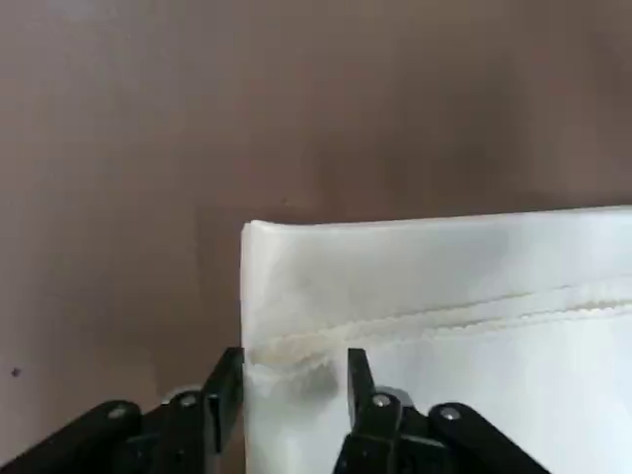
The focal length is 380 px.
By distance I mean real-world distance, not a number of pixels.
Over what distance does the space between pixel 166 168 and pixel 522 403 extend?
20.6 cm

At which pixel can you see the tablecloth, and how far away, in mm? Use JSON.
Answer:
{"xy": [444, 286], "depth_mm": 180}

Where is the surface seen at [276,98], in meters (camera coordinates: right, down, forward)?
(-0.020, -0.071, 0.187)

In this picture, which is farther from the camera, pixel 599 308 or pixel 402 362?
pixel 599 308

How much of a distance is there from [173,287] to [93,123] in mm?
83

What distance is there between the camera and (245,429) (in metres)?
0.160

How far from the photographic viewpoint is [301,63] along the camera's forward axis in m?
0.190

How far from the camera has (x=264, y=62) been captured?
0.612 feet

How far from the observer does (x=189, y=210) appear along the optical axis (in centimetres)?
17.8

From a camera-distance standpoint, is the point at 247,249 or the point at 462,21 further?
the point at 462,21

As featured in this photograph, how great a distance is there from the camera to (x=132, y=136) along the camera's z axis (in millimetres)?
175

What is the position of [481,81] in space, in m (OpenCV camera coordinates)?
(0.089, -0.088, 0.207)

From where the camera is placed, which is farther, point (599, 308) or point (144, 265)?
point (599, 308)

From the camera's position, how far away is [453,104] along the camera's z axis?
20.3cm

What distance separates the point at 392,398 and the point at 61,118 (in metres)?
0.179

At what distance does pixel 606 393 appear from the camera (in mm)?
200

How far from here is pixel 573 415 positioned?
19.5 centimetres

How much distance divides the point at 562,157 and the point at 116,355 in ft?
0.827
